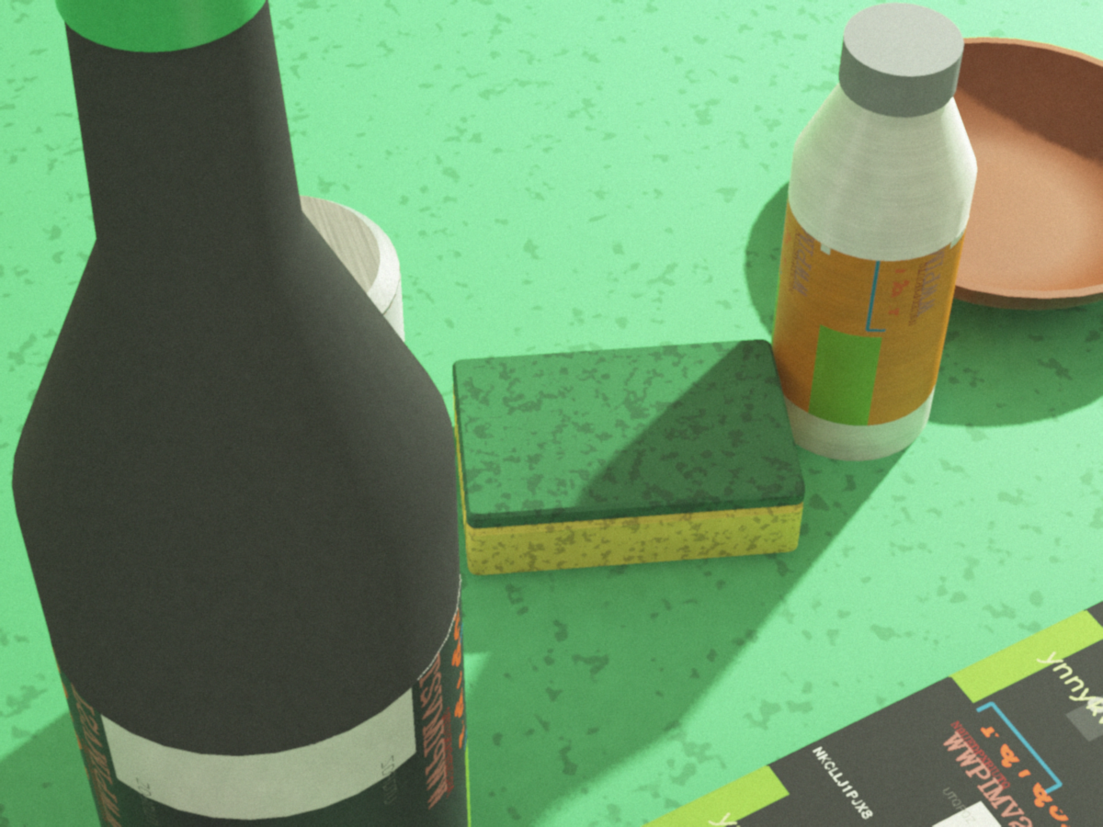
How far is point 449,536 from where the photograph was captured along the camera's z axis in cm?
37.6

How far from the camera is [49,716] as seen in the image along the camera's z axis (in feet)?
1.837

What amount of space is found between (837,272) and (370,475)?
0.819ft

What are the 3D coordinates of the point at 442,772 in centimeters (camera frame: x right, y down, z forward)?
(-2.1, 6.9, 41.6)

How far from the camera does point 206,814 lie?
389 mm

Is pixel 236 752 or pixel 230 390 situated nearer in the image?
pixel 230 390

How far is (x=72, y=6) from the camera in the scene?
0.954 ft

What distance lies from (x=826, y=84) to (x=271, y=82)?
454 mm

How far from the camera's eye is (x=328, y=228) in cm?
48.9

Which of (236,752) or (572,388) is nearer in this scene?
(236,752)

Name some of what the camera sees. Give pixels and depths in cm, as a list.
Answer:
- sponge [625, 457]: 58.6 cm

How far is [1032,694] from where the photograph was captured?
537mm

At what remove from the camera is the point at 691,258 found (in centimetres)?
67.9

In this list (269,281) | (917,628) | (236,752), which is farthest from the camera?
(917,628)

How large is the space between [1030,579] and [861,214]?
0.116 metres

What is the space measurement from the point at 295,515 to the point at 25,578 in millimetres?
270

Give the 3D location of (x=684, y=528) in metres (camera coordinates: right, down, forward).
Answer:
(0.036, 0.031, 0.584)

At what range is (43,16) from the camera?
76.2 centimetres
